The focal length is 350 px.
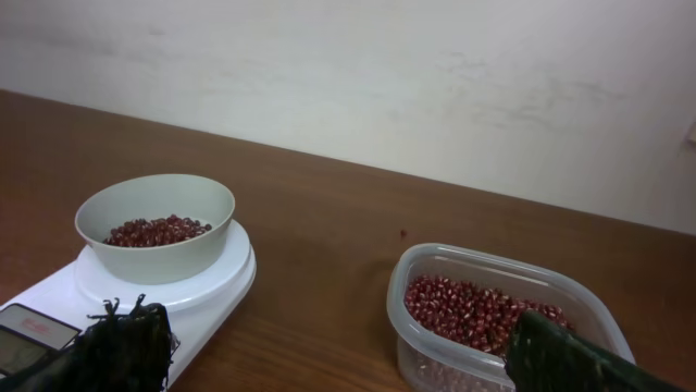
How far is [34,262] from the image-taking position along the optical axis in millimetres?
343

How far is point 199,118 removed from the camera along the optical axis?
691 mm

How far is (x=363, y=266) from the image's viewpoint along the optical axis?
39.6cm

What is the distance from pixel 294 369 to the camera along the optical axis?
0.900ft

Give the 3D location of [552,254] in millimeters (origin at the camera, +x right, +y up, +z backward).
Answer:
(273, -77, -460)

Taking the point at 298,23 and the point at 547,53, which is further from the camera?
the point at 298,23

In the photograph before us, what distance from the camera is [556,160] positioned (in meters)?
0.56

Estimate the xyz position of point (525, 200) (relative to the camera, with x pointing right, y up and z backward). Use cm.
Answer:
(30.4, -0.9, -59.0)

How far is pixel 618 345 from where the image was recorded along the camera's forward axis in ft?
0.78

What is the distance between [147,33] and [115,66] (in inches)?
4.31

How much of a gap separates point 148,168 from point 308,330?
1.277 ft

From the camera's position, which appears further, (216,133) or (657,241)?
(216,133)

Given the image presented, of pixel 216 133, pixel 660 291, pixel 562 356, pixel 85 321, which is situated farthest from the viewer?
pixel 216 133

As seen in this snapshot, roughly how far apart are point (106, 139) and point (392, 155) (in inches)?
19.81

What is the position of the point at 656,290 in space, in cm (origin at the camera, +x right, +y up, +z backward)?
(37.2, -11.3, -41.8)

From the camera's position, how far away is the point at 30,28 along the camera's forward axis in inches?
27.64

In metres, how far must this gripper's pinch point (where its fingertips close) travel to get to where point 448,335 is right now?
0.19

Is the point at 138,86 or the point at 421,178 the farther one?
the point at 138,86

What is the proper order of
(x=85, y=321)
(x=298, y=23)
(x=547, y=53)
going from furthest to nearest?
(x=298, y=23)
(x=547, y=53)
(x=85, y=321)

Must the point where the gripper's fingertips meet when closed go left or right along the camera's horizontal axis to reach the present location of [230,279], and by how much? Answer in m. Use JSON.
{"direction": "left", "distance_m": 0.098}

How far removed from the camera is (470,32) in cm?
51.6

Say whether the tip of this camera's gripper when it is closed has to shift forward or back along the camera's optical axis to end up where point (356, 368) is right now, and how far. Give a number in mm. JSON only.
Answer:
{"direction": "forward", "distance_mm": 186}

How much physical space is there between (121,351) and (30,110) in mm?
866

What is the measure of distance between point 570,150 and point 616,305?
258mm

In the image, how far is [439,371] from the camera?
0.785ft

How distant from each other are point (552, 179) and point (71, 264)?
647 millimetres

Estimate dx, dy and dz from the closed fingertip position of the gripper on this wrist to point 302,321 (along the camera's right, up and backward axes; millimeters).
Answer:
(-37, -78, -221)
